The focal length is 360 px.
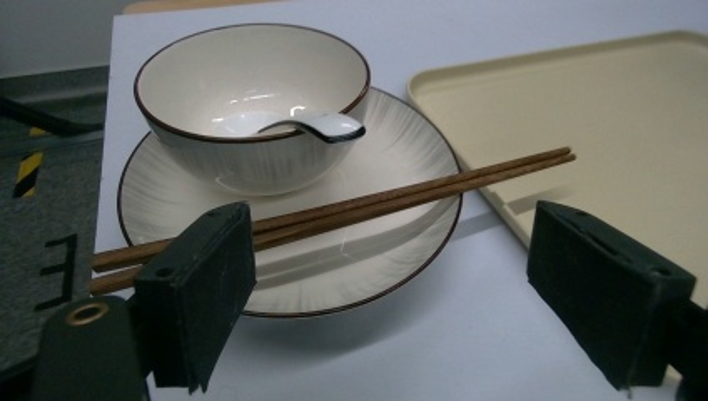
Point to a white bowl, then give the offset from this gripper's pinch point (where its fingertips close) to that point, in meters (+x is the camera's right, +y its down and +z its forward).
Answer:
(251,99), offset (-0.074, -0.071, 0.113)

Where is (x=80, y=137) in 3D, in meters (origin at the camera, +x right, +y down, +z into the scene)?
(-0.918, -0.211, 1.206)

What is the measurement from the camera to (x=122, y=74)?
12.02 inches

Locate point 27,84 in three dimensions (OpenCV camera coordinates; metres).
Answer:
(-1.237, -0.441, 1.363)

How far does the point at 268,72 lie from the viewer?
22.7cm

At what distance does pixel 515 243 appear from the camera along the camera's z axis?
8.31 inches

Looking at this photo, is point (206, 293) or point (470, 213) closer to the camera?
point (206, 293)

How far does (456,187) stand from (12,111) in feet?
4.796

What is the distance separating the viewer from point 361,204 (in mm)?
172

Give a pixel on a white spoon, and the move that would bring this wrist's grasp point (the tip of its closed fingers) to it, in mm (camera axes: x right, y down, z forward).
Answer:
[313,127], offset (-25, -34, 19)

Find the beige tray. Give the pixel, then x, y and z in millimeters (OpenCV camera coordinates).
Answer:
(601, 117), at (205, -69, 297)

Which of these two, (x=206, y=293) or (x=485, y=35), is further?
(x=485, y=35)

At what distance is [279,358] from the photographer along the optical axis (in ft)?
0.532

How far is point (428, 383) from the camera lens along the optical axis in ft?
0.520

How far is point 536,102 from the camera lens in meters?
0.306

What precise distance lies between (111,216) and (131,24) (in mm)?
261

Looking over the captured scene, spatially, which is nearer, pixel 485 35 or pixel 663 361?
pixel 663 361

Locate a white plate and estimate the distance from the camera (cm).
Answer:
(368, 251), 19.5 cm

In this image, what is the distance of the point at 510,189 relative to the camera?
235mm

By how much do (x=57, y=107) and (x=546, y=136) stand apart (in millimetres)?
1595

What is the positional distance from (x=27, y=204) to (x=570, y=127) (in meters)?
1.319
